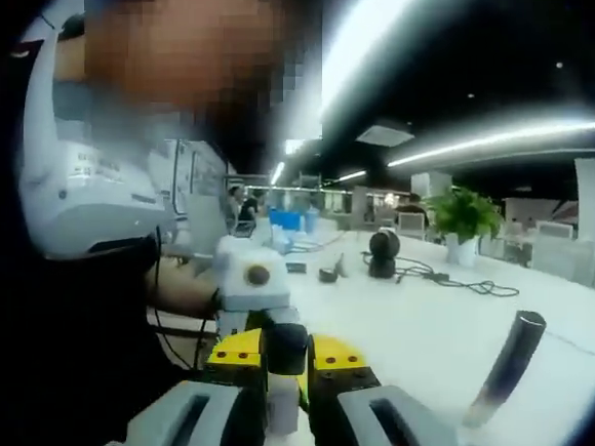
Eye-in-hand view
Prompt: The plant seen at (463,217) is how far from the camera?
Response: That's 0.64 m.

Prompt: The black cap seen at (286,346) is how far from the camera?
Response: That's 0.10 m.

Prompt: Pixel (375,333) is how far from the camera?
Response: That's 0.30 m.

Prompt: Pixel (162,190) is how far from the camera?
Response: That's 1.94 m.

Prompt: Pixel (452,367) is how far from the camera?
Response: That's 0.18 m.

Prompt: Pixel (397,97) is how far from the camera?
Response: That's 2.40 m.

